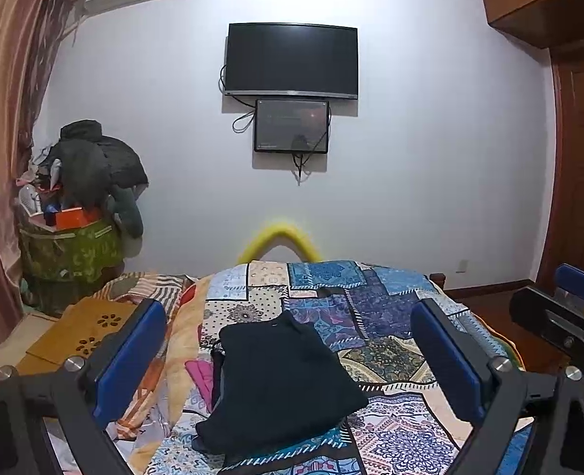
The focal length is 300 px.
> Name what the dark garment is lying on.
the patchwork bedspread
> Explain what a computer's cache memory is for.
It keeps frequently used data close to the processor so it can be reached faster.
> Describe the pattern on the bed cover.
It is a patchwork of differently printed patches in blue, white and beige.
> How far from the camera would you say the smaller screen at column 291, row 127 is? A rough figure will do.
5 feet
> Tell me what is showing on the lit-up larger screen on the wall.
The larger screen isn't lit up; it is dark and blank.
